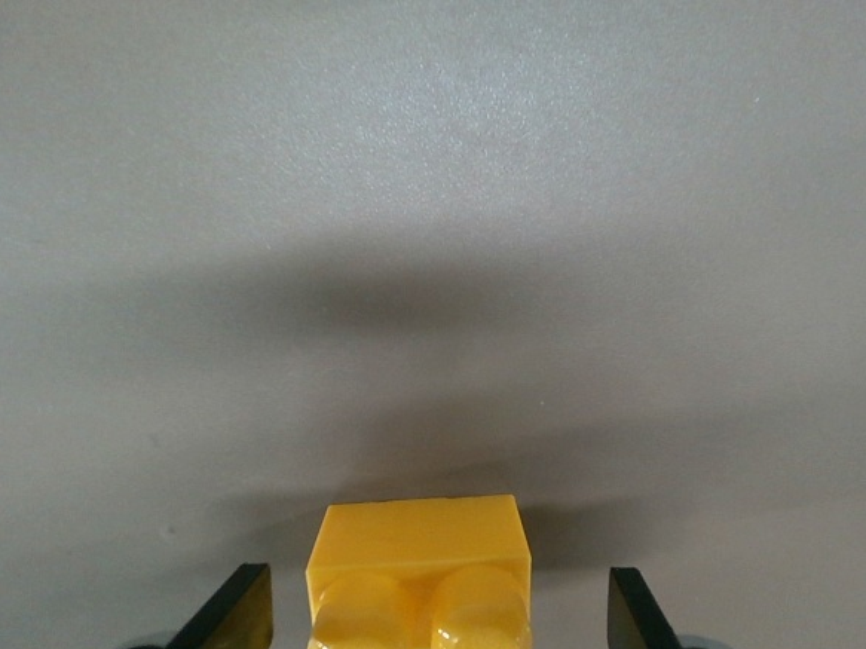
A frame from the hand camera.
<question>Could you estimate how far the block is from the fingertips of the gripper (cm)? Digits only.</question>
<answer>1.2</answer>
